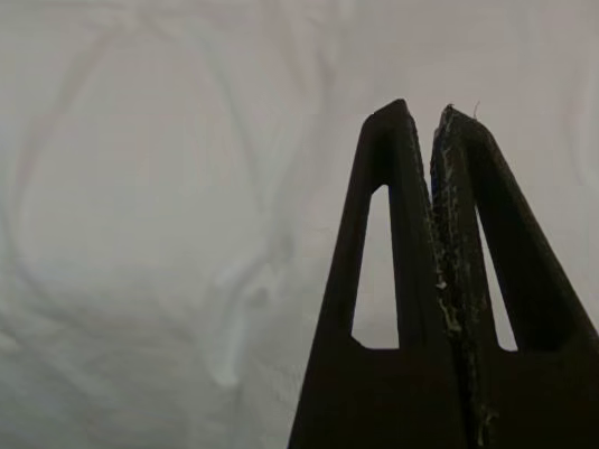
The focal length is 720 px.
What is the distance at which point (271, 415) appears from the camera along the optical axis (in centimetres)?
49.0

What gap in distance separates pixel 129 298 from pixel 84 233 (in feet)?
0.178

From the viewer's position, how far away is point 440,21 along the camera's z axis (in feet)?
1.540

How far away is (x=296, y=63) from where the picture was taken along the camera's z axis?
1.720 ft

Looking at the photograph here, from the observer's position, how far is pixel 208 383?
1.641 feet

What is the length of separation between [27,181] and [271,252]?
189 mm

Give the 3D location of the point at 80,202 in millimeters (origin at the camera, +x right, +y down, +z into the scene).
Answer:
(-147, -17, 510)

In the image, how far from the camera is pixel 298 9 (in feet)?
1.847

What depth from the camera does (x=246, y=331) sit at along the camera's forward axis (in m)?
0.472

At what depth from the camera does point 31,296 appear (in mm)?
516

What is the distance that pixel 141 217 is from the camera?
494mm

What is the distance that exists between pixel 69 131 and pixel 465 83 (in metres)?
0.286

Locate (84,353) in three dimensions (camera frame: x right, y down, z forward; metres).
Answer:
(-0.146, 0.087, 0.525)

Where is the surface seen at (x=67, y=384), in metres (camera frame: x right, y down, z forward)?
(-0.163, 0.112, 0.547)

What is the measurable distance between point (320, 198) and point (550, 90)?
0.155 meters

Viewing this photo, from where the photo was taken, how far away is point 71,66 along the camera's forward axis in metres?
0.572

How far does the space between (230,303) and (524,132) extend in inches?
8.29

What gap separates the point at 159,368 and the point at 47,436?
0.461 feet
